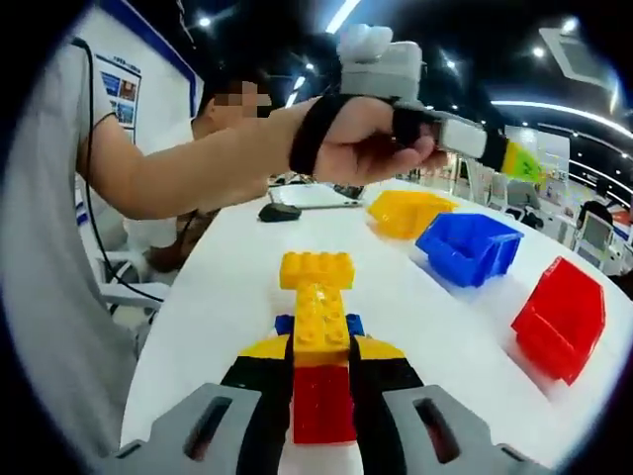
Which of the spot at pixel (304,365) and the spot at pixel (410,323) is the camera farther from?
spot at pixel (410,323)

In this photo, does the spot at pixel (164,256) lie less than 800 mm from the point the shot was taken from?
Yes

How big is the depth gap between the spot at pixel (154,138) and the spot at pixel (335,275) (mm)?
1400

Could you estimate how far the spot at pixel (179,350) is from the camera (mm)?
137

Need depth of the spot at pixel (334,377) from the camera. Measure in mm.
93

